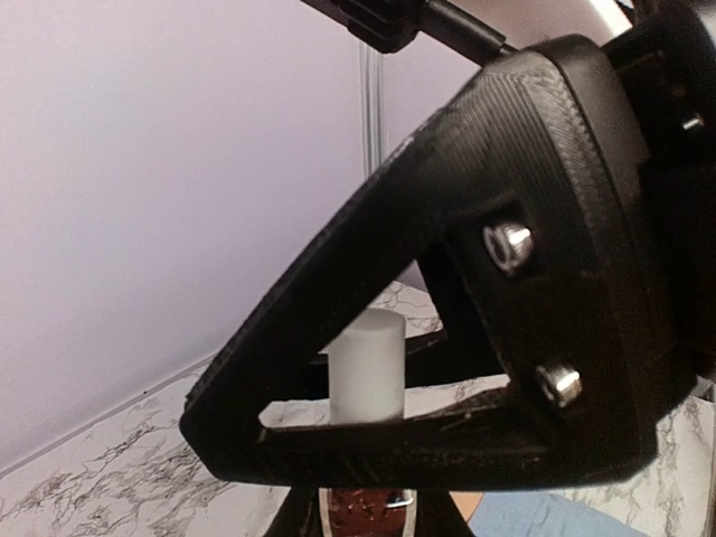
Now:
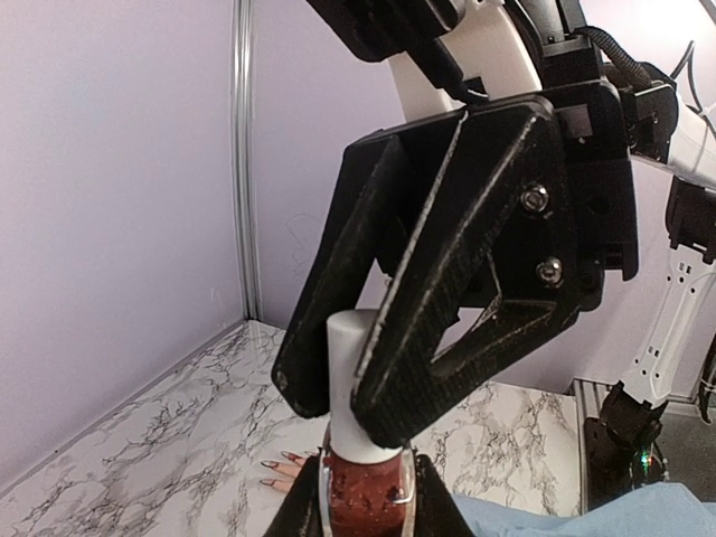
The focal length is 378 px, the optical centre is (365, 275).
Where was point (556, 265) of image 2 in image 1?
moved
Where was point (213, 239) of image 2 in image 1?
[338, 184]
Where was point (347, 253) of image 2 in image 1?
moved
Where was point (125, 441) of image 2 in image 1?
hidden
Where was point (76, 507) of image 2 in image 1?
[152, 454]
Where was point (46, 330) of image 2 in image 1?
[145, 268]
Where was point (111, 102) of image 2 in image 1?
[224, 33]
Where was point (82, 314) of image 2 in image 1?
[186, 253]
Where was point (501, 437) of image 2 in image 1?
hidden
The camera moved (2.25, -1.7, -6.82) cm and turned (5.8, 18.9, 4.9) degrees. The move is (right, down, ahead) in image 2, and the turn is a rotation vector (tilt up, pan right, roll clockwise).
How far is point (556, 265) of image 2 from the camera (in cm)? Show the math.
Match in image 1: it moved, so can't triangulate
Depth: about 8.9 cm
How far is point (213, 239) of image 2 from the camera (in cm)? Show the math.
Match in image 1: (338, 184)
Lens distortion: too large to triangulate
Depth: about 73.5 cm
